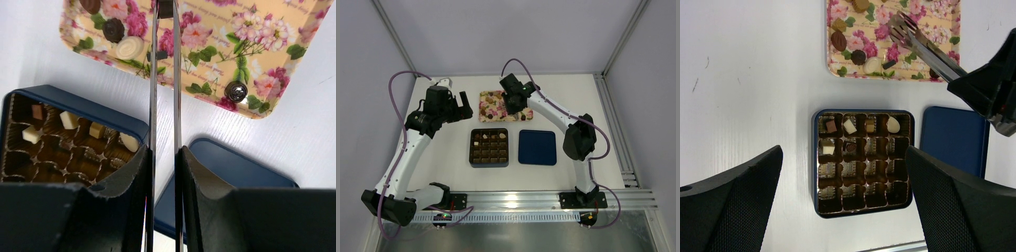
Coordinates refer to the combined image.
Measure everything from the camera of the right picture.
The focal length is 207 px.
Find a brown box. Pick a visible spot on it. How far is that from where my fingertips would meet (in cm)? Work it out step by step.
Where the fingertips would meet: pixel (844, 152), depth: about 14.9 cm
Brown box: pixel (815, 168), depth: about 33.5 cm
Forward = object depth - fingertip depth = 33.5 - 14.9 = 18.6 cm
Right of the fingertips: about -5.1 cm
Down from the fingertips: about 4.9 cm
Distance = sqrt(forward^2 + right^2 + down^2) = sqrt(18.6^2 + (-5.1)^2 + 4.9^2) = 19.9 cm
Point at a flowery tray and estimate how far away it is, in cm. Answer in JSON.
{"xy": [942, 31], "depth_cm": 44.6}
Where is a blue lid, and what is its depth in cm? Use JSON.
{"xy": [953, 136], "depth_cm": 47.1}
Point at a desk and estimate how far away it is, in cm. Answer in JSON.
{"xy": [749, 79], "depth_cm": 34.7}
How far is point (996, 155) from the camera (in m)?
0.514
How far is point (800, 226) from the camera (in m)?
0.385
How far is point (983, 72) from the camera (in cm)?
24.1
